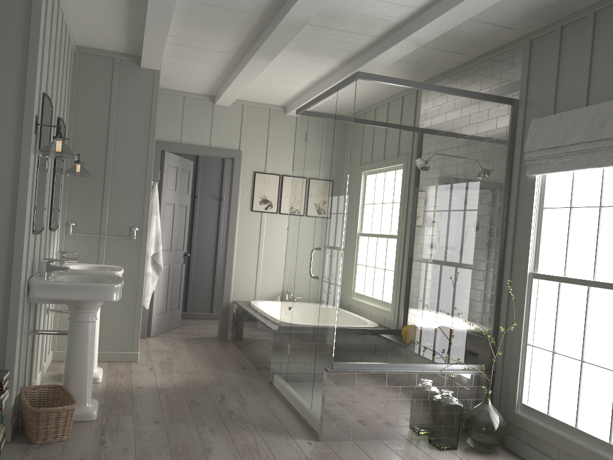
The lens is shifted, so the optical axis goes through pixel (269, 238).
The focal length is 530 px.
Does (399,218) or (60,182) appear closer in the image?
(399,218)

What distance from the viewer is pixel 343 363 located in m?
3.39

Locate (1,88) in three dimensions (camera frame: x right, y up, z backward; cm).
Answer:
(-147, 82, -291)

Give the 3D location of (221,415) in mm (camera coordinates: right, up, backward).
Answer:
(-332, -1230, -3666)

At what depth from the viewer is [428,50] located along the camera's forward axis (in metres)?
4.05

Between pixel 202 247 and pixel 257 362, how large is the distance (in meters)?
2.72

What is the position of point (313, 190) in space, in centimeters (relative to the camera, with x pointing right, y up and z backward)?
(33, 36, -399)

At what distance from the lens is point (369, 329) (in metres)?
3.46

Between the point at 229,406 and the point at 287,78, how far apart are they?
3.08m

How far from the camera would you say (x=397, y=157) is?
3.47 meters

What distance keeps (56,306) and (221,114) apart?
9.12 feet

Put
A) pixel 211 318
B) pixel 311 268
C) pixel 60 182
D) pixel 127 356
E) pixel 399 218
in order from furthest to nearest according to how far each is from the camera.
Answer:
pixel 211 318
pixel 127 356
pixel 60 182
pixel 311 268
pixel 399 218

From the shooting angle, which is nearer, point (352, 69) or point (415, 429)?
point (415, 429)

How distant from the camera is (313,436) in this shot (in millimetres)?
3434

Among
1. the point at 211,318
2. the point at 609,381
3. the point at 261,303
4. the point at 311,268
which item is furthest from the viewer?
the point at 211,318

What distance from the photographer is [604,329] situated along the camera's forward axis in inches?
114

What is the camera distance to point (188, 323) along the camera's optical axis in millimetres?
6966

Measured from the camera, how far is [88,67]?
4.68 meters

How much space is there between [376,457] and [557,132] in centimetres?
226

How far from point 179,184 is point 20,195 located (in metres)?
3.48

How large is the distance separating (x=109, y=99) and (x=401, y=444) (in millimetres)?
3689

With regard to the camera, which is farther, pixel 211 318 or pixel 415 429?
pixel 211 318

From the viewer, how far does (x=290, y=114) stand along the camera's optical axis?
6183 millimetres
